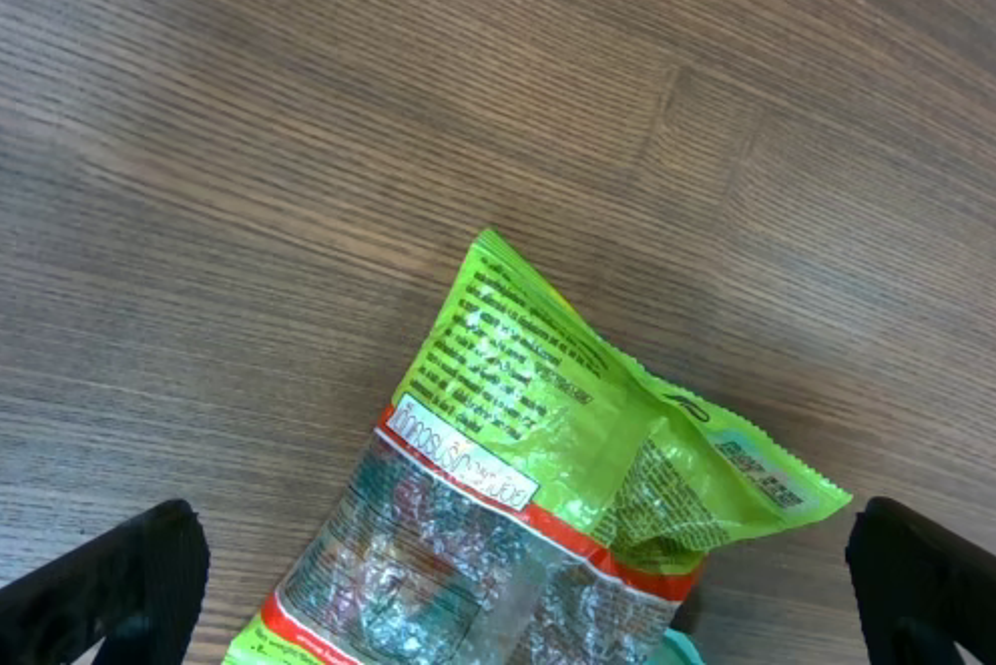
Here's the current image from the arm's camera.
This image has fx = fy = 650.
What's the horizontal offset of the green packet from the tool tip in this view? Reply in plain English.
Roughly 8 millimetres to the right.
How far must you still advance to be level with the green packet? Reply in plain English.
77 millimetres in the pointing direction.
